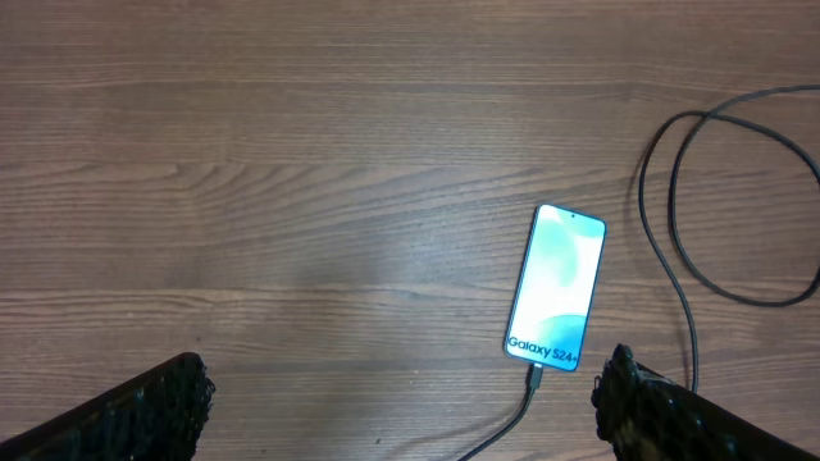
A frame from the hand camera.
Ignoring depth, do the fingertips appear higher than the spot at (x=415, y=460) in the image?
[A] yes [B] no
[A]
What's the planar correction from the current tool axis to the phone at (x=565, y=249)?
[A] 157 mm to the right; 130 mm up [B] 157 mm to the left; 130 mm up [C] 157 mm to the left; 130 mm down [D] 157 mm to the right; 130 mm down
[D]
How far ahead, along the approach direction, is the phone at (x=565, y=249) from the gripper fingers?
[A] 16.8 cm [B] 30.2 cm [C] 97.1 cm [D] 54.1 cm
[B]
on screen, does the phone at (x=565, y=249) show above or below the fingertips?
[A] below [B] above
[B]
